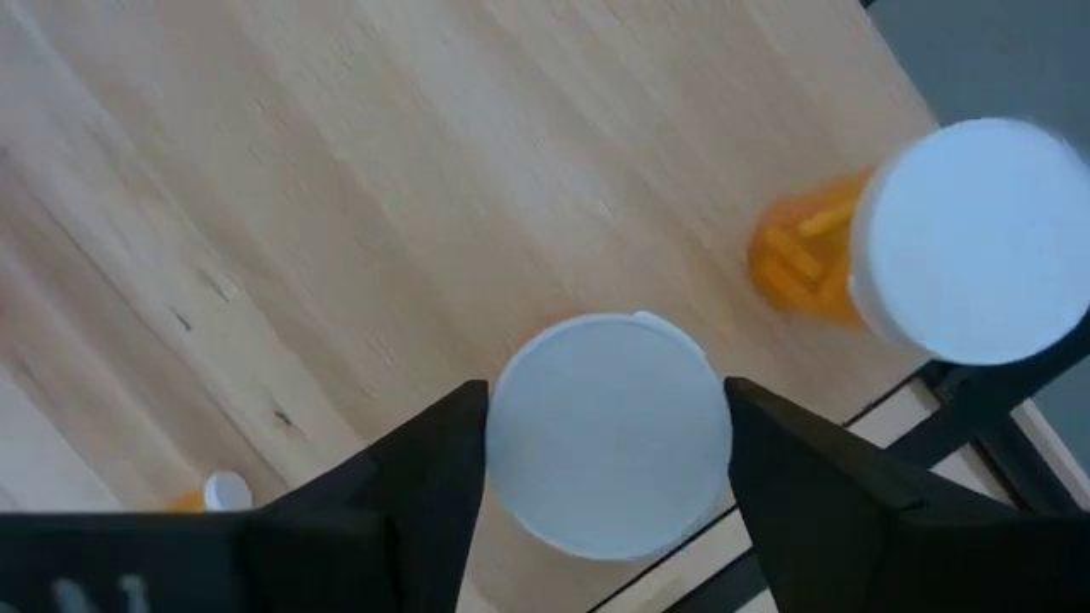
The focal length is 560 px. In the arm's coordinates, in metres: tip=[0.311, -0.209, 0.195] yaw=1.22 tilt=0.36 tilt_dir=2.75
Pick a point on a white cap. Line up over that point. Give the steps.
White cap: pixel (607, 436)
Where the gripper would land: (605, 404)
Error right in the image ≈ -0.001 m
Error up in the image ≈ -0.003 m
Image right, in the arm's axes = (cos(yaw), sin(yaw)) = (cos(1.22), sin(1.22)) = (0.344, 0.939)
Image up, in the arm's axes = (-sin(yaw), cos(yaw)) = (-0.939, 0.344)
Move = error right · image right + error up · image up = -0.001 · (0.344, 0.939) + (-0.003) · (-0.939, 0.344) = (0.002, -0.002) m
New position = tip + move = (0.311, -0.209) + (0.002, -0.002) = (0.313, -0.211) m
Length of the move = √(0.002² + (-0.002)²) = 0.003 m
Lined up before moving (within 0.02 m)? 0.003 < 0.02, so yes
